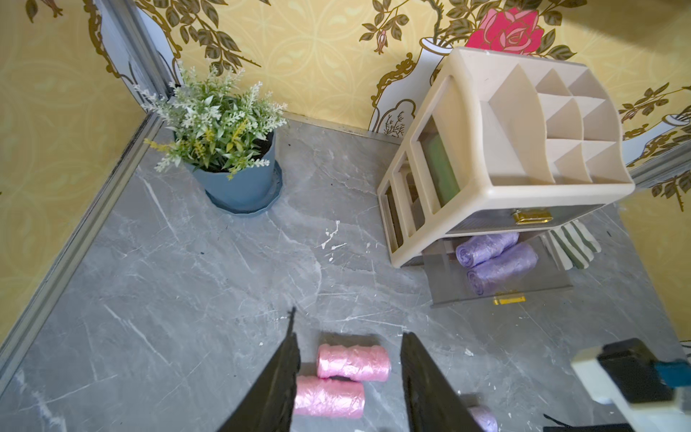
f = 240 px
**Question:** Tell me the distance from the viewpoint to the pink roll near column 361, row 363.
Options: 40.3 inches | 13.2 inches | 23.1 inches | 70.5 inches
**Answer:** 13.2 inches

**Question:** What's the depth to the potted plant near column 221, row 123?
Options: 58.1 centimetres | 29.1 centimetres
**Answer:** 29.1 centimetres

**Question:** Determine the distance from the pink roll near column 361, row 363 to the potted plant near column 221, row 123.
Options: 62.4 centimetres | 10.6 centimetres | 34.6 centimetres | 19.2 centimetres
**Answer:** 34.6 centimetres

